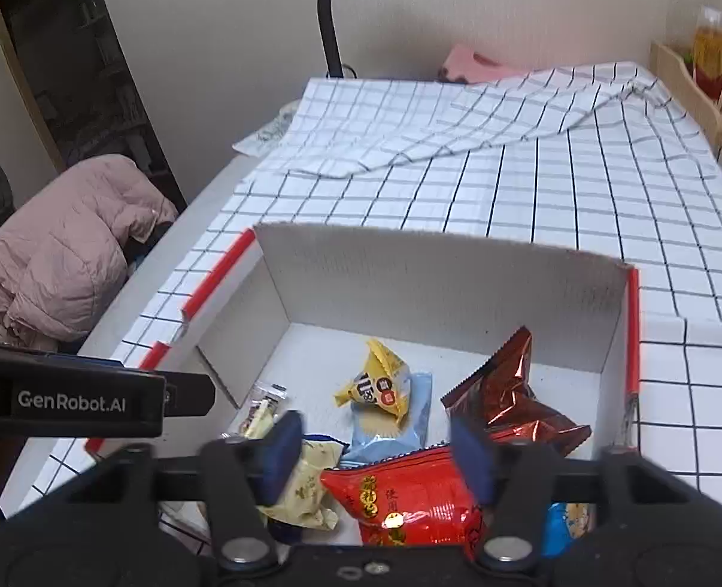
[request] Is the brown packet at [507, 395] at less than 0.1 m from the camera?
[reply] Nope
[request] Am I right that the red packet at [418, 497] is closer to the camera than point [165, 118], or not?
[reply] Yep
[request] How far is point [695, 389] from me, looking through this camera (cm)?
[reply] Its depth is about 26.4 cm.
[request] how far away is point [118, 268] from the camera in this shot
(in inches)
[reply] Roughly 34.1 in.
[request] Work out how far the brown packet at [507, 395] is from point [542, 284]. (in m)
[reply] My estimate is 0.077 m.
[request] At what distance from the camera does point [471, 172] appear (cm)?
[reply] Approximately 54.1 cm.
